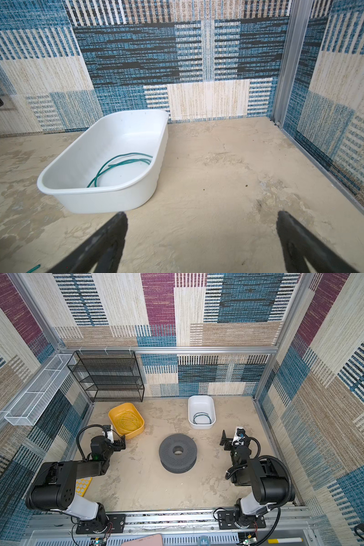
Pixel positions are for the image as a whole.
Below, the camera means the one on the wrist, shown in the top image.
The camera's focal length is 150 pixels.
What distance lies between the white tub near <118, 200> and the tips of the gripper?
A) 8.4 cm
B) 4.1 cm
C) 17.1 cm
C
